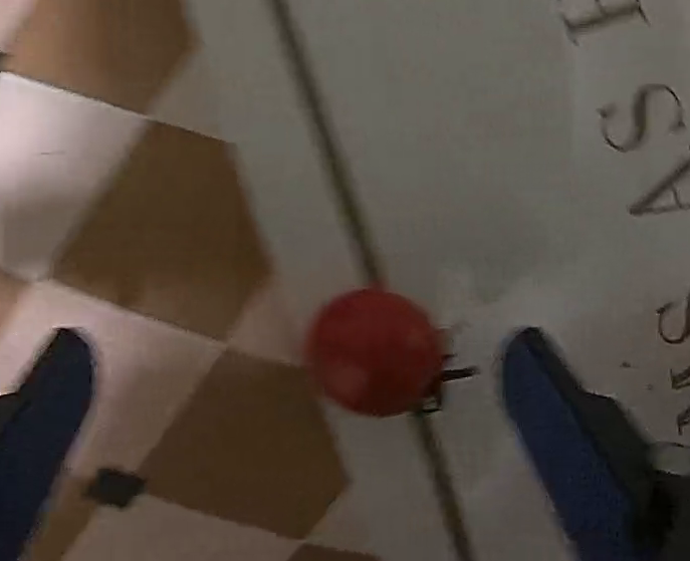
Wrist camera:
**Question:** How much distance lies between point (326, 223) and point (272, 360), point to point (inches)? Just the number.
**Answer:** 1.4

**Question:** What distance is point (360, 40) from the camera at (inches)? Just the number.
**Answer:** 5.7

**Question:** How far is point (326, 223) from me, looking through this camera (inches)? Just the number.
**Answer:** 5.8

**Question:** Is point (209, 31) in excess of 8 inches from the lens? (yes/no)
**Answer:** No.

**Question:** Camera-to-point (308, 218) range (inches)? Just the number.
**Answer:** 5.8

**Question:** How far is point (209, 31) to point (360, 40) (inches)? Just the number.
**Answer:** 1.5

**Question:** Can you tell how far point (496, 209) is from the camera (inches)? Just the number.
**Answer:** 6.0

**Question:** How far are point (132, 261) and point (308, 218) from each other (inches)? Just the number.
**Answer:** 1.8

